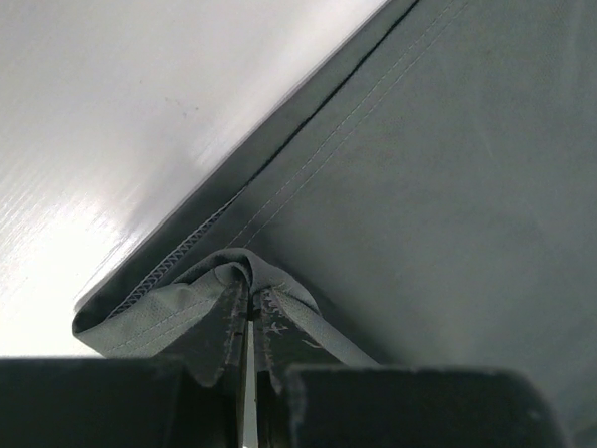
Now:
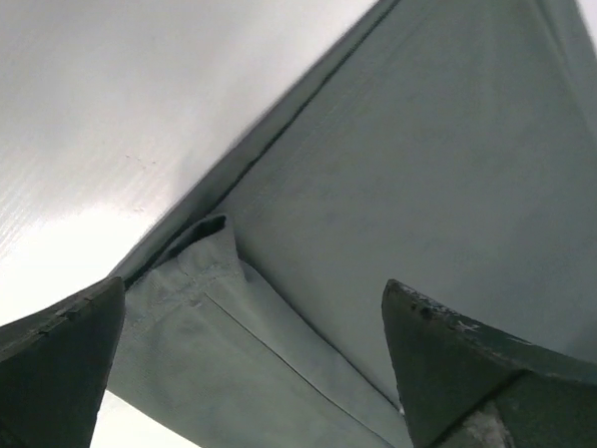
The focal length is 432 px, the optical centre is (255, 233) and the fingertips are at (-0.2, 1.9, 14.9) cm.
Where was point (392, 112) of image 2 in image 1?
[463, 68]
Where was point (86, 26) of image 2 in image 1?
out of view
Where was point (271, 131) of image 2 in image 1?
[328, 86]
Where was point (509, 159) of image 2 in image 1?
[587, 127]
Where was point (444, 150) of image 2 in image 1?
[516, 115]
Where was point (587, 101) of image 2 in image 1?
out of view
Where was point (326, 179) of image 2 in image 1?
[386, 143]
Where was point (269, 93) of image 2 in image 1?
[328, 39]
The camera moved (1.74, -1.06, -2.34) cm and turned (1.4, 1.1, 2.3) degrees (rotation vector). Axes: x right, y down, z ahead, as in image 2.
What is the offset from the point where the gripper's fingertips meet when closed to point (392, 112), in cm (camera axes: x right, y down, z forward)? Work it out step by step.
In image 1: (463, 68)
Lens distortion: small
With the camera's turn undone = (463, 68) rotated by (-1.4, -1.1, -2.3) degrees = (445, 74)
Shift in x = 445 - 392 = 53 px
Pixels from centre = 445 - 255 = 190 px
Depth = (focal length * move right - pixels from centre * move ahead) / shift = (432 * 1.74 - 190 * (-2.34)) / 53 = (751.68 - (-444.6)) / 53 = 1196.28 / 53 = 22.6 cm
Right of the camera = (x - centre x) * depth / focal length = (392 - 255) * 22.6 / 432 = 7.2 cm
Down from the camera = (y - centre y) * depth / focal length = (112 - 233) * 22.6 / 432 = -6.3 cm
From the fingertips = (right, down, depth) - fingertips = (7.2, -6.3, 22.6) - (-0.2, 1.9, 14.9) = (7.4, -8.2, 7.7) cm
If I closed now, would that point be between the fingertips? no
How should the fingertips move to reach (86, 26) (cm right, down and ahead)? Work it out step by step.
In image 1: out of view, so can't triangulate
Estimated depth ≈ 17.1 cm
Right of the camera ≈ -6.8 cm
Down from the camera ≈ -8.3 cm
From the fingertips = (right, down, depth) - fingertips = (-6.8, -8.3, 17.1) - (-0.2, 1.9, 14.9) = (-6.6, -10.2, 2.2) cm
If I closed now, would that point be between the fingertips? no
